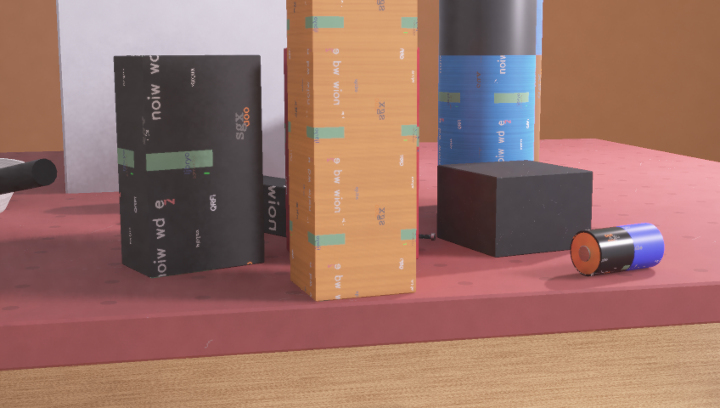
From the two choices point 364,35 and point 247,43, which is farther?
point 247,43

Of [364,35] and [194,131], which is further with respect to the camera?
[194,131]

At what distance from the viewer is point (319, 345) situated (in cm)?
62.8

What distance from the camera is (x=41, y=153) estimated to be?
1.577 m

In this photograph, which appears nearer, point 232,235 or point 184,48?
point 232,235

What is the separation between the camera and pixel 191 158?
2.307 feet

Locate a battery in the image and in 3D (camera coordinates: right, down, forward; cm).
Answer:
[616,249], at (18.1, 3.2, 69.0)

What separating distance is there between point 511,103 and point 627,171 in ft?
1.648

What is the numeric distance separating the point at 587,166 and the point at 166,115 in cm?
81.9

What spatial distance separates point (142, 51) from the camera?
1120 millimetres

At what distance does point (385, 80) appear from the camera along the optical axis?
2.049 feet

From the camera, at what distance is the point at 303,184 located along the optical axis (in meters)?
0.643

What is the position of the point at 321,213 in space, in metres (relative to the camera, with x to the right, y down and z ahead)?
(-0.025, 0.006, 0.623)

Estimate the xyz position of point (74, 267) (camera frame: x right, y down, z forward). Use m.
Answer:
(-0.214, 0.047, 0.736)

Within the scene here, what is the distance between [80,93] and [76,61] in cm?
3.5

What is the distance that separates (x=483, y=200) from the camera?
77.3 centimetres

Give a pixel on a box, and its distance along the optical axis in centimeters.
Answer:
(513,206), 76.3 centimeters

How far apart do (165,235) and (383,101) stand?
0.629 ft

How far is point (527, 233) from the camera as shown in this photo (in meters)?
0.772
